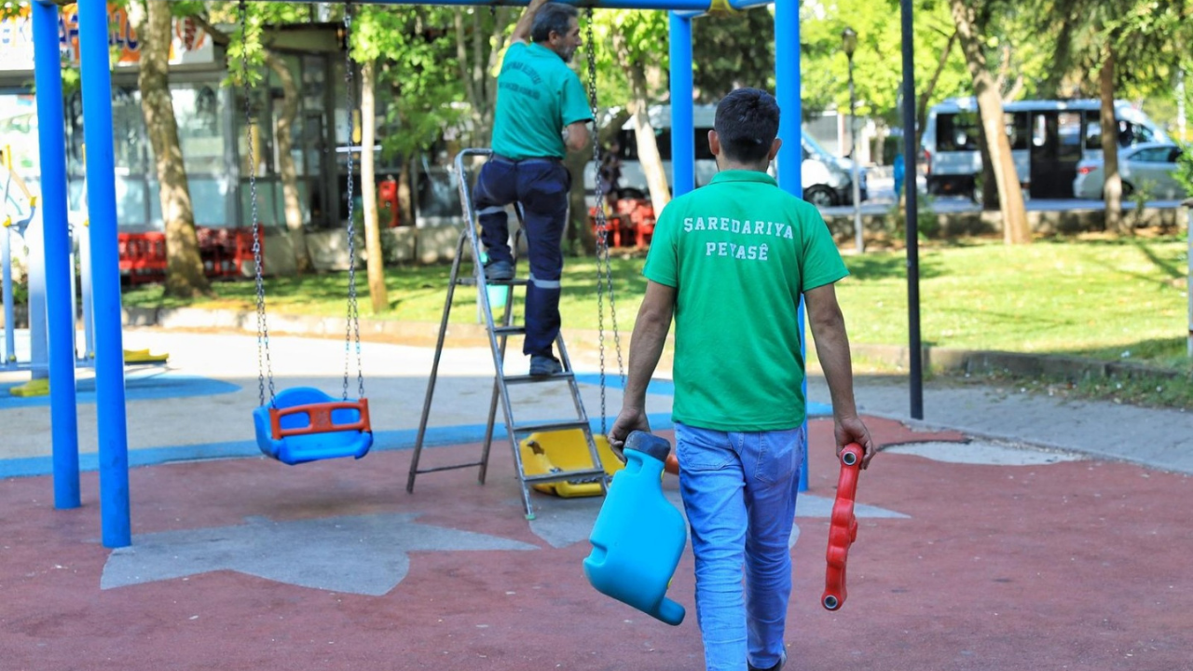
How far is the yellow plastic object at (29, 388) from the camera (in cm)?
1159.4
